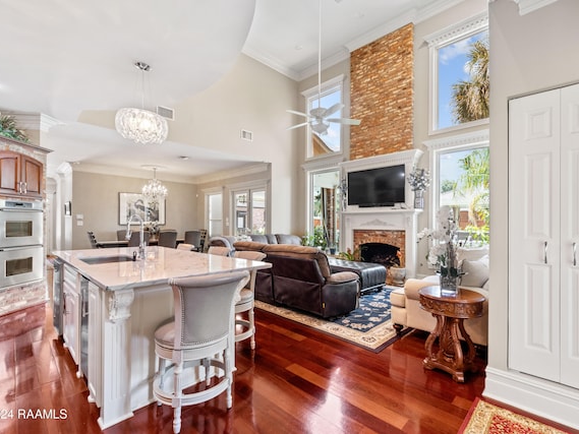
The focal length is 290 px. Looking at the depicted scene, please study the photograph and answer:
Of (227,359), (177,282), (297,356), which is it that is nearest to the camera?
(177,282)

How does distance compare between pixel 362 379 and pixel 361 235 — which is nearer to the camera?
pixel 362 379

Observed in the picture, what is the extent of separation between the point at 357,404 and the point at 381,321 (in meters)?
1.72

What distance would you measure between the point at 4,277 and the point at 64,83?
2772mm

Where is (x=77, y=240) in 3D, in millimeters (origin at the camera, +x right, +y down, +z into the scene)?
(-5938, 659, 8329)

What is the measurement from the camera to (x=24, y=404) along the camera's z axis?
2108 millimetres

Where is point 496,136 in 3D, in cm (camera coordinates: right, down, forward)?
(156, -61, 208)

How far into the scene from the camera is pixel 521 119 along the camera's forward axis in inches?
77.3

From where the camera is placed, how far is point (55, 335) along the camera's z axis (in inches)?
131

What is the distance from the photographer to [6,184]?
13.3 feet

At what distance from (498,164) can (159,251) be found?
366cm

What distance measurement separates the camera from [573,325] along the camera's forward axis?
1.77 metres

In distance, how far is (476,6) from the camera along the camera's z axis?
530cm

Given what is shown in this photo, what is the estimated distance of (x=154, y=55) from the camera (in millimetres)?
2904

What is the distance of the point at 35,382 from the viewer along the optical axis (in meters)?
2.39

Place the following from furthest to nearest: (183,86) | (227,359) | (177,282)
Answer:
(183,86), (227,359), (177,282)

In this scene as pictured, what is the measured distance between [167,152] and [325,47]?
15.8ft

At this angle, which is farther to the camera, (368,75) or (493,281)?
(368,75)

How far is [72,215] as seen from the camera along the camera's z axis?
27.0 ft

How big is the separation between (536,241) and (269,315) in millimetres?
3073

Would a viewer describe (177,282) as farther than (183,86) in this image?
No

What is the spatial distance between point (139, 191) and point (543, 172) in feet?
33.1

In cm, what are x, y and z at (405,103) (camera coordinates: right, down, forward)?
(257, -251, 617)
